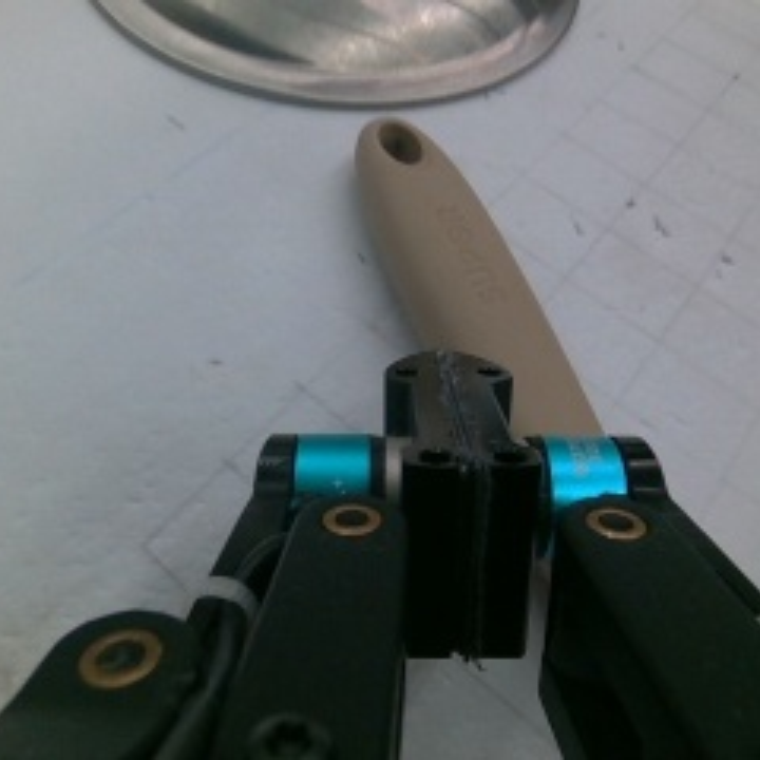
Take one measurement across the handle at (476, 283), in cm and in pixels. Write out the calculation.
Physical span ≈ 2.1 cm
Endpoints: (408, 320), (514, 263)
Span in the image = sqrt((514 - 408)^2 + (320 - 263)^2) = 120 px
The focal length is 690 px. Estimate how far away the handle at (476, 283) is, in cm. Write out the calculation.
Depth = focal length * physical span / span in the image = 690 * 2.1 / 120 = 12.1 cm
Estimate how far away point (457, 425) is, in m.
0.081
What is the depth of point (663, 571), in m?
0.061
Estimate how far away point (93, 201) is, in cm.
14.7
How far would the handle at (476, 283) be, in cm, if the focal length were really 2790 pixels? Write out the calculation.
Depth = focal length * physical span / span in the image = 2790 * 2.1 / 120 = 48.8 cm
